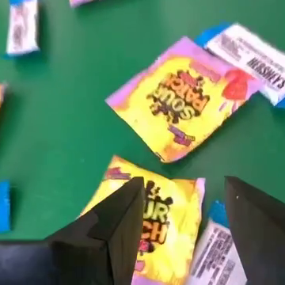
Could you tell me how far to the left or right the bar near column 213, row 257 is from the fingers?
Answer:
16 mm right
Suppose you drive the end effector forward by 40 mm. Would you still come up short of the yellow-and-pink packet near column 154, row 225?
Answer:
Nope
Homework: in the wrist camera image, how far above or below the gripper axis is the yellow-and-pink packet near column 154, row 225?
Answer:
36 mm down
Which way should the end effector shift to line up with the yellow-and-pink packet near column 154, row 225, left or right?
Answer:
Left
